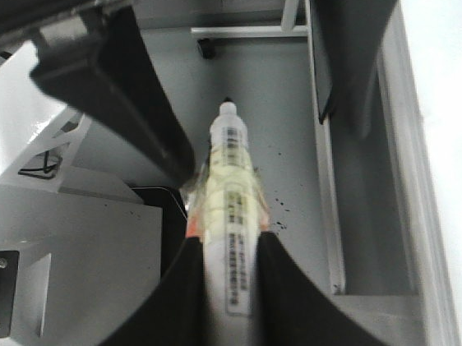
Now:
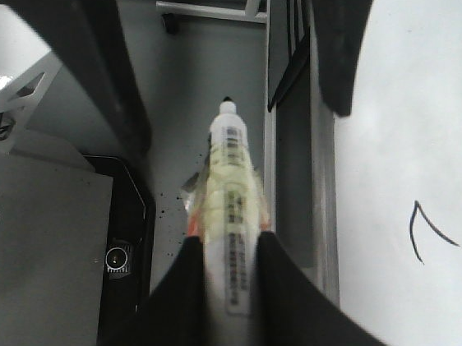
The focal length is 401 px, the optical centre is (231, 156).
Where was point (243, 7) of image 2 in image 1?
[280, 23]
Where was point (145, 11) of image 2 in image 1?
[180, 39]
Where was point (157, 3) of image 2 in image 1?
[191, 30]
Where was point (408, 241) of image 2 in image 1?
out of view
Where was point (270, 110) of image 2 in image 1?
[321, 122]
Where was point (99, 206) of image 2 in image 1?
[150, 239]
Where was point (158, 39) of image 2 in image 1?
[195, 65]
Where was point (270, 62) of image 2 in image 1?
[316, 73]
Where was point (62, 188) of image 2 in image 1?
[112, 223]
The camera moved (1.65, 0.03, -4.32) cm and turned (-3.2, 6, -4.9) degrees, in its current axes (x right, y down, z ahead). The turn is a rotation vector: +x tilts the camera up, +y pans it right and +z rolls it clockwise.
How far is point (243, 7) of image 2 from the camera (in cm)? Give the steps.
In image 1: (280, 23)
Lens distortion: small
Without the rotation = (280, 23) rotated by (3.2, -6, 4.9) degrees = (251, 2)
Shift in x = 251 − 243 = 8 px, too small to triangulate
Depth ≈ 121.3 cm
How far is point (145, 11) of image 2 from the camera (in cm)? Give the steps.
In image 1: (180, 39)
Lens distortion: small
Without the rotation = (180, 39) rotated by (3.2, -6, 4.9) degrees = (147, 6)
Shift in y = 6 − 11 = -5 px, too small to triangulate
Depth ≈ 127.0 cm
